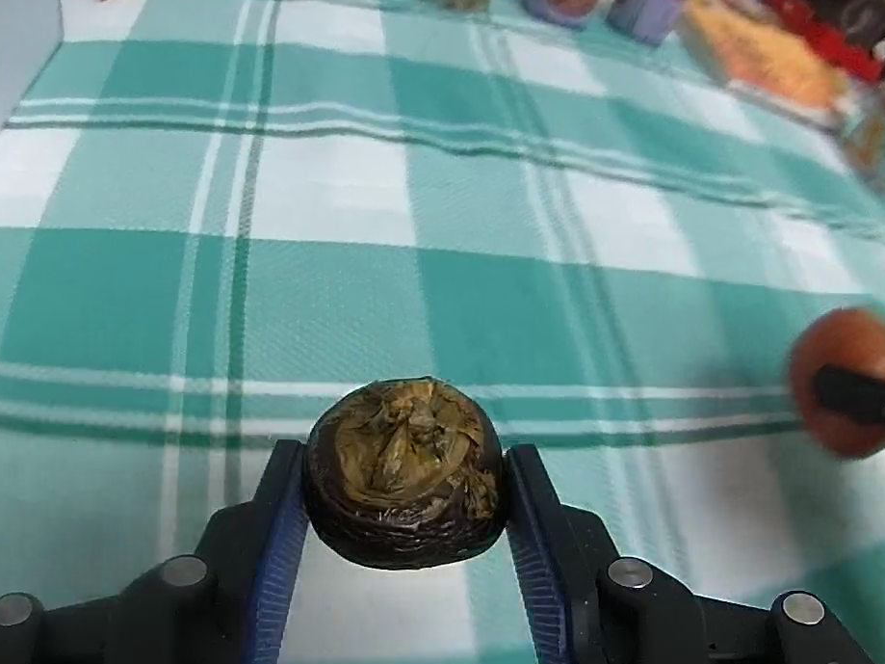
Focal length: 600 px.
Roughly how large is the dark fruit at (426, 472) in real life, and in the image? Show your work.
Real size: about 3.7 cm
Endpoints: (303, 481), (502, 467)
Size in the image = sqrt((502 - 303)^2 + (481 - 467)^2) = 199 px
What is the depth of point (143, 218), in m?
0.253
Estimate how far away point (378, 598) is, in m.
0.181
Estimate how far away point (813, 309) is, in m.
0.326
